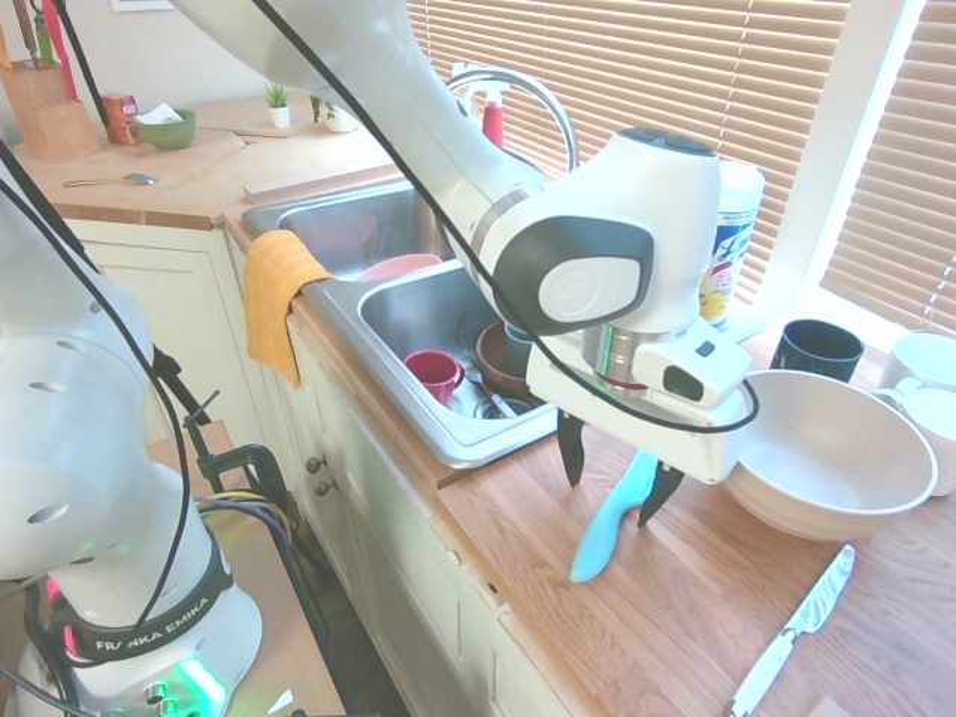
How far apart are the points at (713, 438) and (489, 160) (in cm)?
26.7
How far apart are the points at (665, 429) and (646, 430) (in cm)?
1.9
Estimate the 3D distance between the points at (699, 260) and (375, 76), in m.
0.24
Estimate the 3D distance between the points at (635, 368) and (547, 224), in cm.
14.3
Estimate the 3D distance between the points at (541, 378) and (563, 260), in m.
0.21
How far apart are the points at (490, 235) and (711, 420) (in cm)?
21.1
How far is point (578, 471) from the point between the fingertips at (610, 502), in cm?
4.3
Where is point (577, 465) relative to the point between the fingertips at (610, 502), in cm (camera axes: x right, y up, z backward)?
-3.1, 3.5, -0.8
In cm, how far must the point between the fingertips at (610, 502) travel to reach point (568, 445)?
7.2
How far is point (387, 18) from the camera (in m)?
0.29
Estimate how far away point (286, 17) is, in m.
0.26
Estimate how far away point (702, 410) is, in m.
0.43
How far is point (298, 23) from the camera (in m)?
0.26
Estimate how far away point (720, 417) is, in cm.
42.9
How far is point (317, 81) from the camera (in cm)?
30.3
